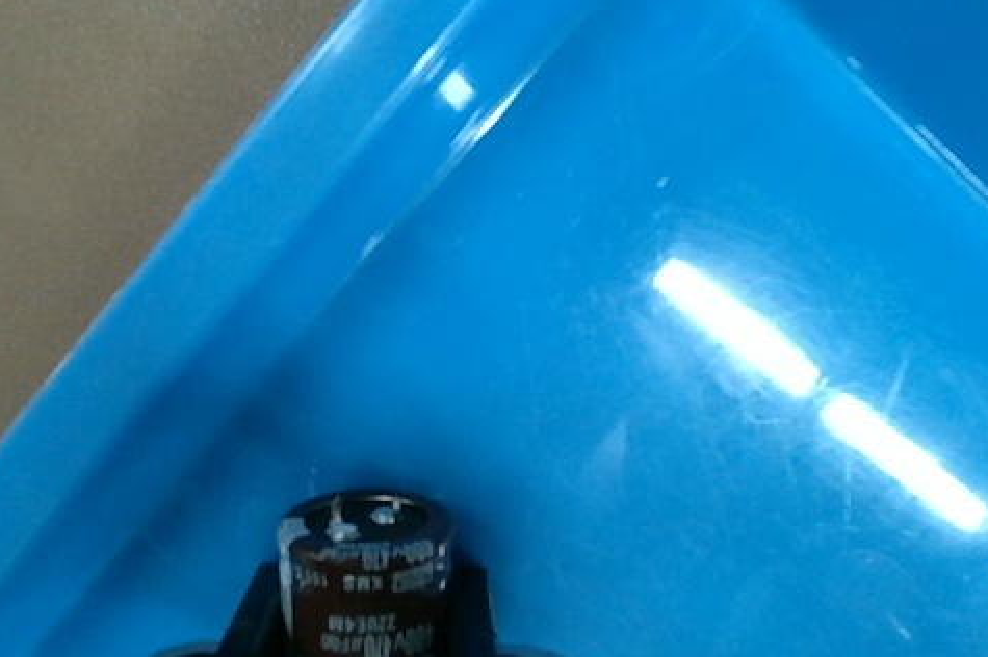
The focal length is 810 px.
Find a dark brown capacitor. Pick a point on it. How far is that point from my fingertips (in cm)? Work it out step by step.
Where the fingertips would meet: at (369, 639), depth ≈ 16.4 cm
Dark brown capacitor: at (365, 649), depth ≈ 12.7 cm
Ahead = object depth - fingertip depth = 12.7 - 16.4 = -3.7 cm
Right of the fingertips ≈ 0.2 cm
Down from the fingertips ≈ -1.2 cm
Straight-line distance = √(ahead² + right² + down²) = √((-3.7)² + 0.2² + (-1.2)²) = 3.9 cm
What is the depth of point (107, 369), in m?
0.12
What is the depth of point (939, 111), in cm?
13.4
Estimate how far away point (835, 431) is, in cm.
14.6
